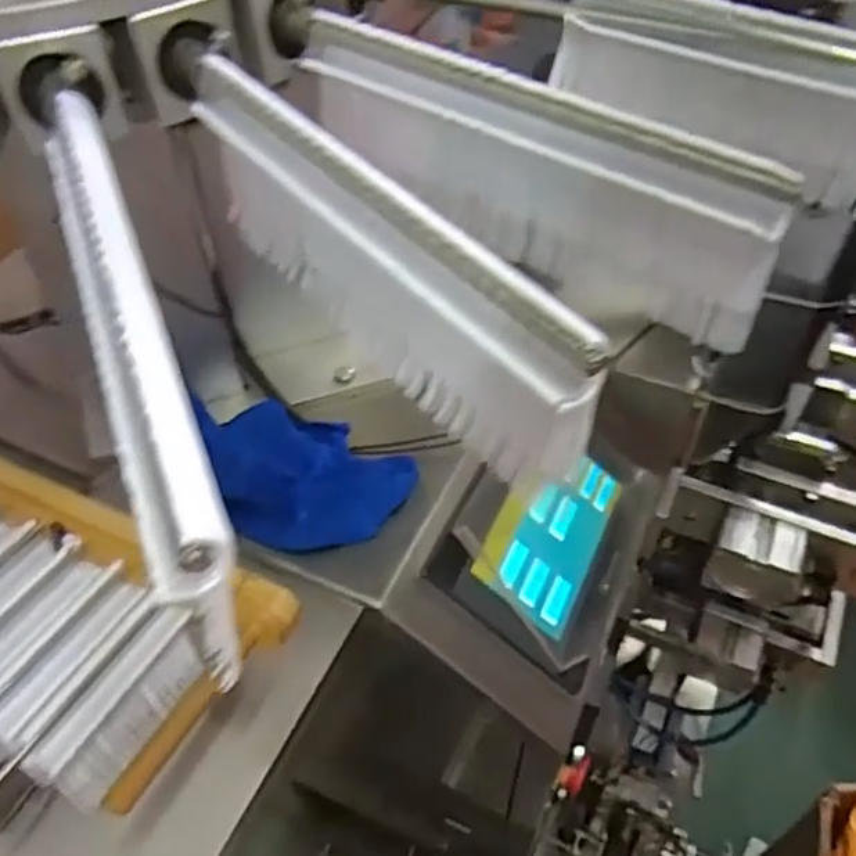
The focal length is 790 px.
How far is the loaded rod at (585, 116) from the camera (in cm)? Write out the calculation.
Endpoints: (310, 22), (802, 189)
True size ≈ 21.1 cm
Size in the image = sqrt((802 - 310)^2 + (189 - 22)^2) = 520 px
Distance = focal length * true size / size in the image = 790 * 21.1 / 520 = 32.1 cm
